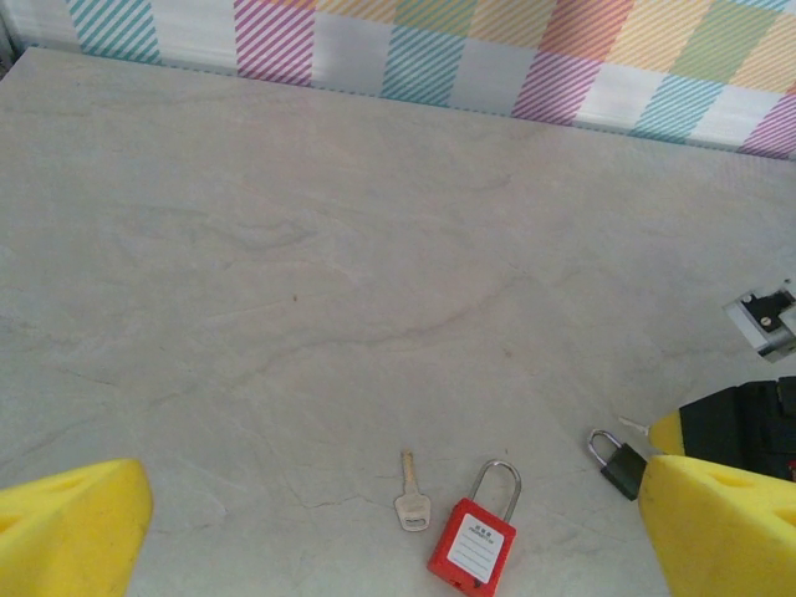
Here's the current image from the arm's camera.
(1) With 32 centimetres more along my pointing direction, would I still be short of the red padlock seen at 474,542? Yes or no?
Solution: no
(2) How far are you from the loose silver key seen at 413,500? Measure from the fingertips. Roughly is fine.
Solution: 25 centimetres
(3) what's the in-plane offset to the red padlock seen at 474,542 from the tool tip's line
Roughly is fine.
Solution: right by 5 centimetres, down by 19 centimetres
